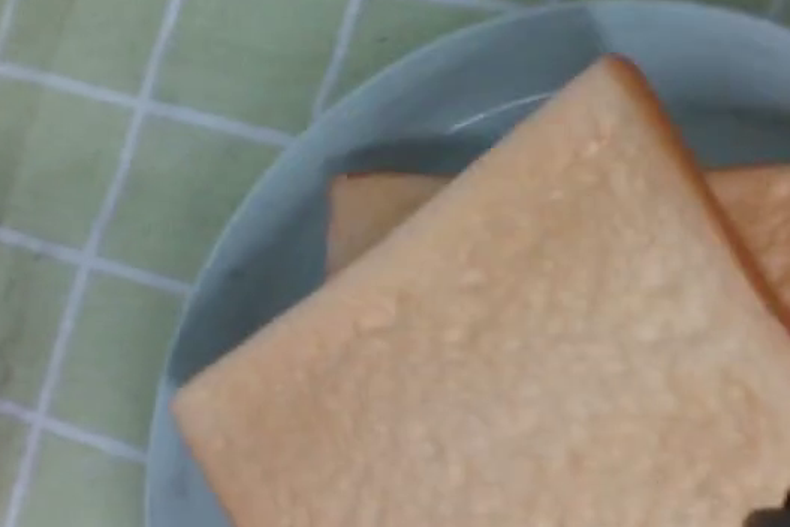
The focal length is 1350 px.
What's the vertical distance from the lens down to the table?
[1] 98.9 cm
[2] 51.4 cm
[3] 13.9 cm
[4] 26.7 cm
4
